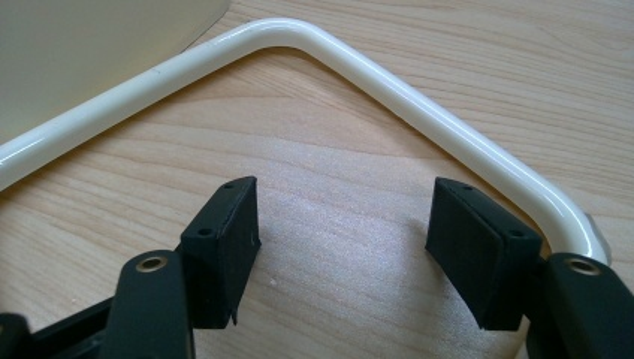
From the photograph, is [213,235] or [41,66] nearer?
[213,235]

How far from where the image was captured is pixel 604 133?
0.434 ft

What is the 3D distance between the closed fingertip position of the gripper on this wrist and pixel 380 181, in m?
0.018

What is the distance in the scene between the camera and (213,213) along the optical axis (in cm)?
7.3

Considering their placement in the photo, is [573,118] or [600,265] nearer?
[600,265]

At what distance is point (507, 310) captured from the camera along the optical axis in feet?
0.223

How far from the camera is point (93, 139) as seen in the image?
5.12 inches

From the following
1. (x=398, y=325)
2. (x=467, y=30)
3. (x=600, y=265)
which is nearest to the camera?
(x=600, y=265)

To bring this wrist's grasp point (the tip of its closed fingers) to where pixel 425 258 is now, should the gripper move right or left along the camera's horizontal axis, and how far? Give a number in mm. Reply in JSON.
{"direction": "right", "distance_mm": 27}

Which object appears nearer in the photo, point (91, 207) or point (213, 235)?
point (213, 235)

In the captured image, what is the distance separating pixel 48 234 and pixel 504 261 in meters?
0.136

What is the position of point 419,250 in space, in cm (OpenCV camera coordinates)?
(3.4, 2.3, 10.7)

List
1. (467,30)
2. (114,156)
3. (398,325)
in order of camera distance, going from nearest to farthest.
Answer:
(398,325)
(114,156)
(467,30)

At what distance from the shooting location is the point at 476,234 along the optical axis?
0.235 ft

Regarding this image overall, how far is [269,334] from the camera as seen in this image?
9.4 centimetres

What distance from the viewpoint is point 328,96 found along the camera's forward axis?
0.142 m

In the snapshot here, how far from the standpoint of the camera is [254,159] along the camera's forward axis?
0.411 feet

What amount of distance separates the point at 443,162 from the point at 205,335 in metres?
0.100

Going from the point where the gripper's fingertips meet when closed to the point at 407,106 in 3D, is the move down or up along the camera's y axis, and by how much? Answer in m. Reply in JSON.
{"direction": "up", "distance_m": 0.035}

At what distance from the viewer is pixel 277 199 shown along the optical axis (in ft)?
0.382

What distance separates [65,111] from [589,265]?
0.164m

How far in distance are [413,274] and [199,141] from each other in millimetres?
94

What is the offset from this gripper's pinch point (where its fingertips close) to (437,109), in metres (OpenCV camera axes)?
(0.037, -0.033, 0.011)

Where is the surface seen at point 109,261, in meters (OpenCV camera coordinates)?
(-0.067, 0.027, 0.105)

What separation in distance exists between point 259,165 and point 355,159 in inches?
1.44

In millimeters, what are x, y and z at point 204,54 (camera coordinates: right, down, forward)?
(-49, -54, 140)

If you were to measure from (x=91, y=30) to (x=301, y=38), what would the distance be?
8.1 centimetres
